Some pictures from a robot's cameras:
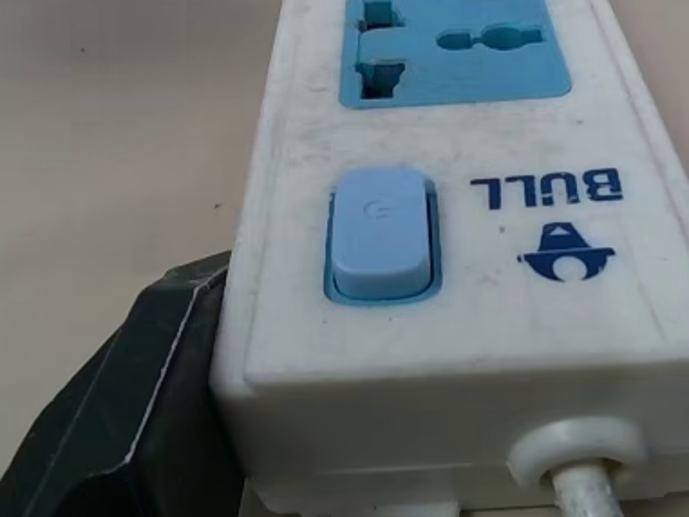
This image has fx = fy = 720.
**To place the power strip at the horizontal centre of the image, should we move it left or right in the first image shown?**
left

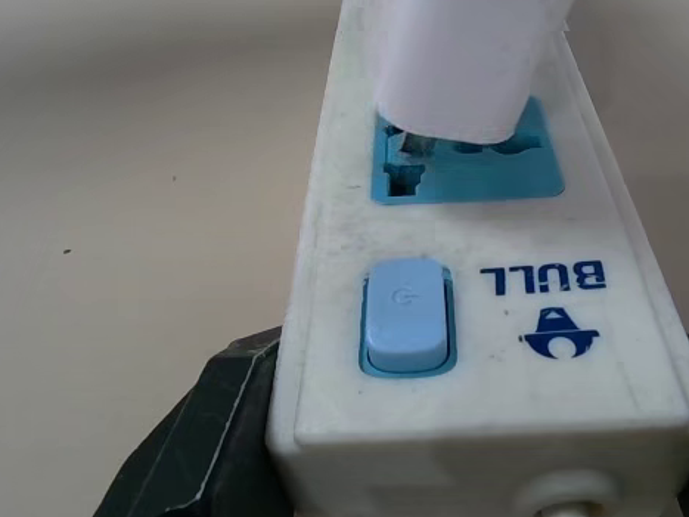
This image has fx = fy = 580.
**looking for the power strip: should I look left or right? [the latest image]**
right

